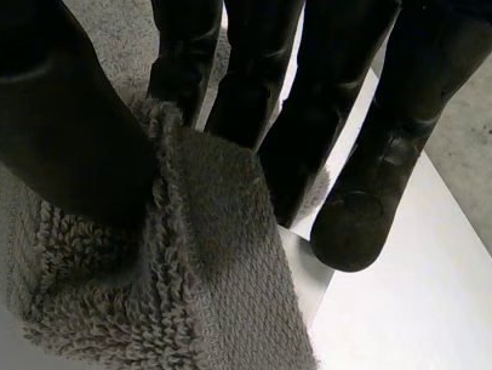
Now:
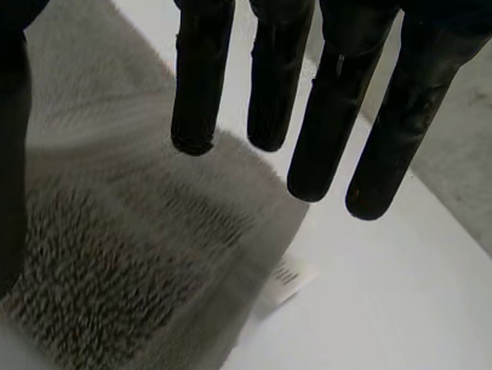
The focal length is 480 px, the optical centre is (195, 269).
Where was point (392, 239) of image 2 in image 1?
out of view
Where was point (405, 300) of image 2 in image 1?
out of view
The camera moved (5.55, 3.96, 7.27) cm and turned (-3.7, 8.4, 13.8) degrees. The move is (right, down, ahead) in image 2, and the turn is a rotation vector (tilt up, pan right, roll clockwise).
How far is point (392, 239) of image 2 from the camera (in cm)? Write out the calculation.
Match in image 1: out of view, so can't triangulate
Estimated depth ≈ 39.5 cm
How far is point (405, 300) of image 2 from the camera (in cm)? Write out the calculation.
Match in image 1: out of view, so can't triangulate
Estimated depth ≈ 33.7 cm
